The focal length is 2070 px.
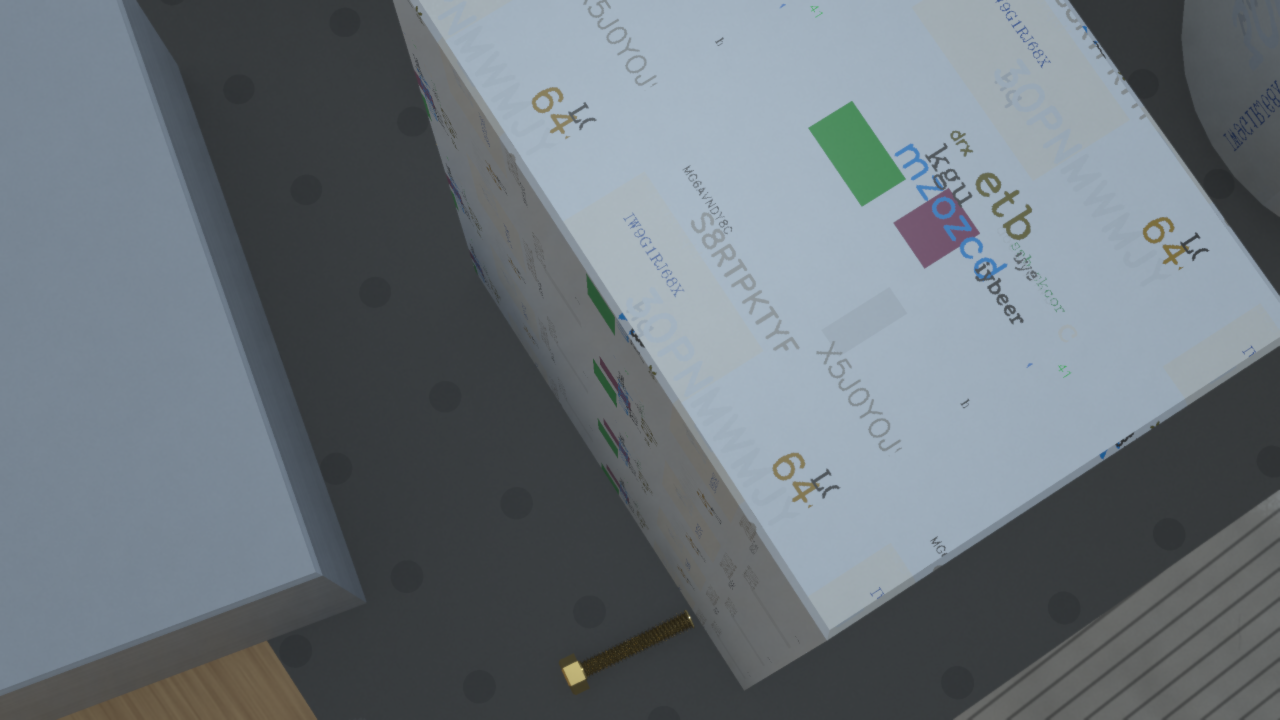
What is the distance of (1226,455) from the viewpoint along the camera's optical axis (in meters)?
0.398

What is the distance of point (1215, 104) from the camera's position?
0.394 meters

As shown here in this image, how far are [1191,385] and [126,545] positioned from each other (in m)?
0.178

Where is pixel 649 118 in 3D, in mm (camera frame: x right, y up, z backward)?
(1, 28, -240)

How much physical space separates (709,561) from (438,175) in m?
0.133

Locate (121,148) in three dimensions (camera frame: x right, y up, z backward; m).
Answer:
(-0.087, 0.035, -0.346)

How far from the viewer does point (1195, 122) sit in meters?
0.411

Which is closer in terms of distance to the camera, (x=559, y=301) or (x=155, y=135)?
(x=559, y=301)

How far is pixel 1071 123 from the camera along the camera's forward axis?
24.0 cm

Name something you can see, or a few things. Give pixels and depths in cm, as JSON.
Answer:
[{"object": "bolt", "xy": [624, 650], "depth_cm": 38.6}]

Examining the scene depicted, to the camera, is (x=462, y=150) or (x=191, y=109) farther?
(x=191, y=109)

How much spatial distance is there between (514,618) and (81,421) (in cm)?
9.5

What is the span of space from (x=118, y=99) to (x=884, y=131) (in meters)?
0.160

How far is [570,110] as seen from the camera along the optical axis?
24.0 cm

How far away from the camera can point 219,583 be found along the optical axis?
33.2 cm

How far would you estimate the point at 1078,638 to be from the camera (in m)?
1.053

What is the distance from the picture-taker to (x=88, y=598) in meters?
0.332

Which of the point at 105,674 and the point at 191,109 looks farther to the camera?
the point at 191,109
